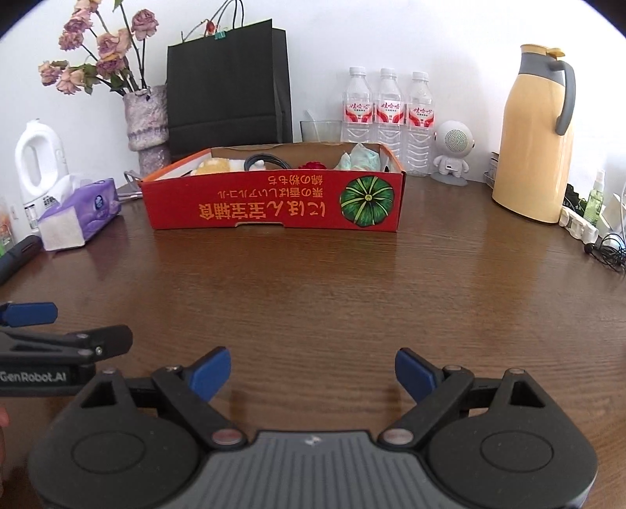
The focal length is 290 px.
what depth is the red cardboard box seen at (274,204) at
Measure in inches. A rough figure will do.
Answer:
12 inches
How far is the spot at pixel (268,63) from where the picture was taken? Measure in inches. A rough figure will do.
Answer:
16 inches
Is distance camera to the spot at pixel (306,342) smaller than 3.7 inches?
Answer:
no
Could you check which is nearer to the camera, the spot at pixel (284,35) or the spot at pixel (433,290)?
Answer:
the spot at pixel (433,290)
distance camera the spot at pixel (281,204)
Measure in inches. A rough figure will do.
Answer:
12 inches
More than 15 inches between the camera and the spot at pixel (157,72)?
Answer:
yes
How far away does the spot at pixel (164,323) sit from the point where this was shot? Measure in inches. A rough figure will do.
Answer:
8 inches
